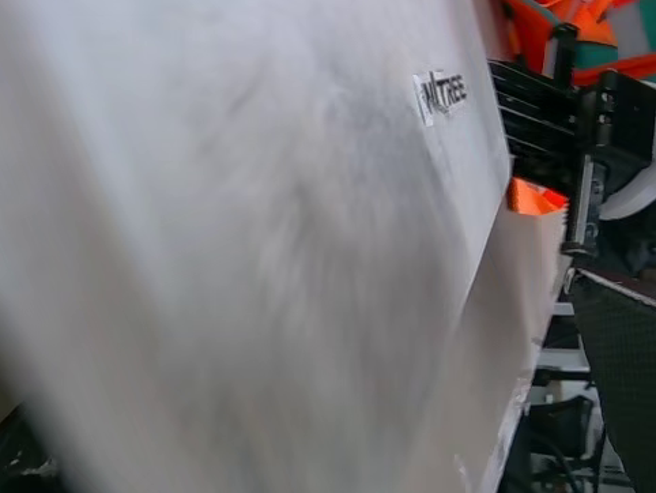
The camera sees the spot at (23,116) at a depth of 8 centimeters.
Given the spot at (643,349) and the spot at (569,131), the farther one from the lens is the spot at (569,131).
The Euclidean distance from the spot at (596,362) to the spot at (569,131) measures 18 centimeters.
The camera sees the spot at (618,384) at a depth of 8 centimeters.
